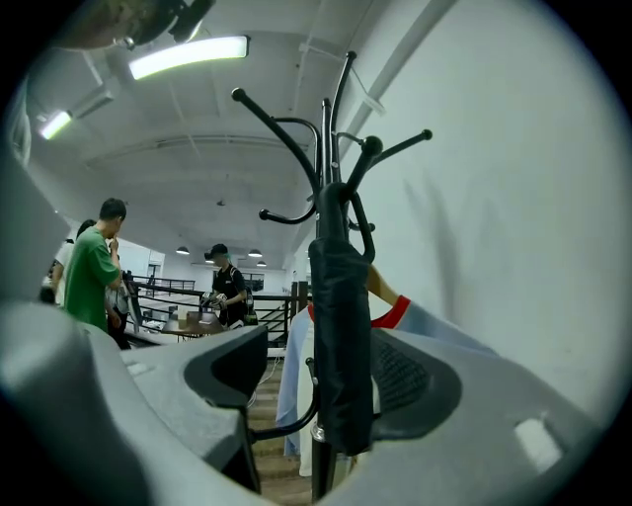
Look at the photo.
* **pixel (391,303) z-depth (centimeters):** 20.8
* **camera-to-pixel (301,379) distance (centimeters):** 33.5
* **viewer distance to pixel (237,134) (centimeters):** 200.2
